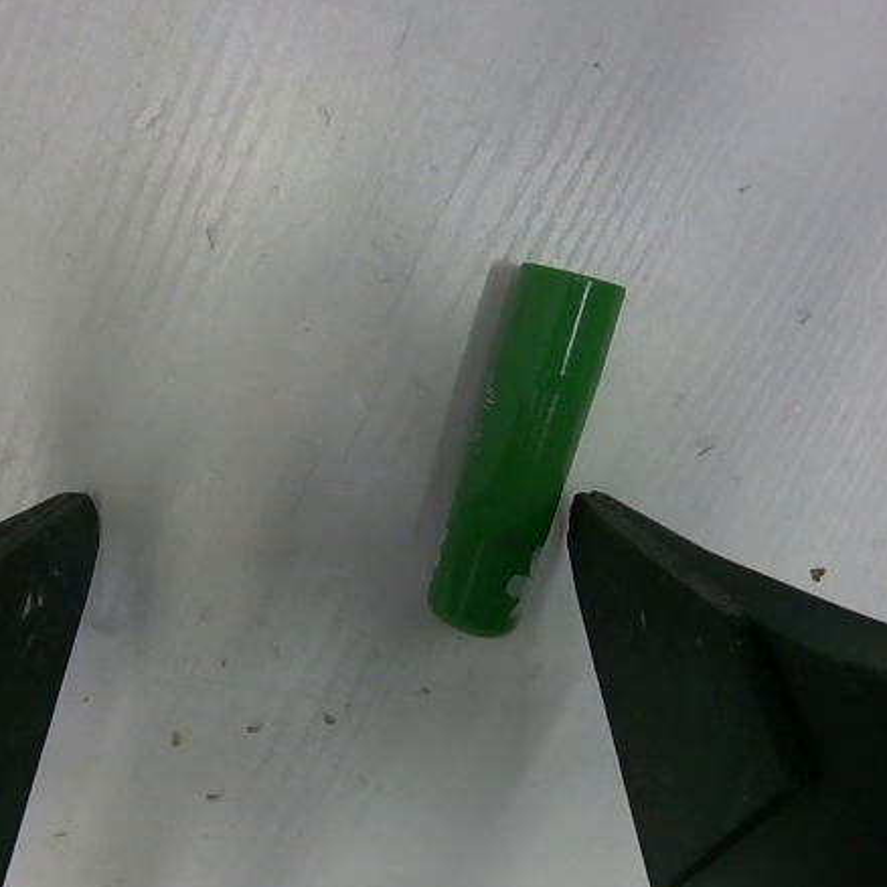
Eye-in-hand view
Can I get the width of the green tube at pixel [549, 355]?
1.8 cm
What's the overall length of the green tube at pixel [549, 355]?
6.6 cm
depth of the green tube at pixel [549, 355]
13.4 cm
